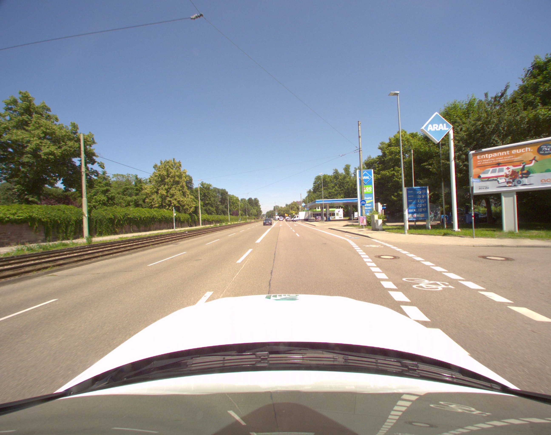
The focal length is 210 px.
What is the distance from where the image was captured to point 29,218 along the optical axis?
16175 millimetres

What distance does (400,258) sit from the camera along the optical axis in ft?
23.6

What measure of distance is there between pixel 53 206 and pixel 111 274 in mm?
19626

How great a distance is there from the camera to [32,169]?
19.6 meters

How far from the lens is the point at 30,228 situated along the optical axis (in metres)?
16.5

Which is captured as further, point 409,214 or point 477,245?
point 409,214

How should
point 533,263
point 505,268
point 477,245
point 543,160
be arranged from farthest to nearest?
1. point 543,160
2. point 477,245
3. point 533,263
4. point 505,268

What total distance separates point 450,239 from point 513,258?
5.01 m

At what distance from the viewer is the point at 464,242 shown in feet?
34.6

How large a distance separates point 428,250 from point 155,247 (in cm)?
1412

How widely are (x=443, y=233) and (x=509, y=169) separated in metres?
5.37

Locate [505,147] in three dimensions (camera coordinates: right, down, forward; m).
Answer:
(13.83, -4.16, 12.61)

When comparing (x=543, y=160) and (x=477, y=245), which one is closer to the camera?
(x=477, y=245)

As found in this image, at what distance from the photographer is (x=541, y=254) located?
732 centimetres

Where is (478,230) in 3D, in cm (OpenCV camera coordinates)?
(1293, 92, 1341)

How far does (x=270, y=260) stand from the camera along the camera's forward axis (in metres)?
7.19

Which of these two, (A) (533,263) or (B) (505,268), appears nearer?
(B) (505,268)

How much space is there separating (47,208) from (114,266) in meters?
17.9

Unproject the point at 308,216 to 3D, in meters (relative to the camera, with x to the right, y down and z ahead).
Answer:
(9.98, 0.10, 71.78)

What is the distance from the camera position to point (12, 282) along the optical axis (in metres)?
5.55

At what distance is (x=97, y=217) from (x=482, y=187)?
34080 millimetres

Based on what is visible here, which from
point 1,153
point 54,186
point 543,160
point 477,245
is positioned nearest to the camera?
point 477,245

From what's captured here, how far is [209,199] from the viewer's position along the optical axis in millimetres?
72101
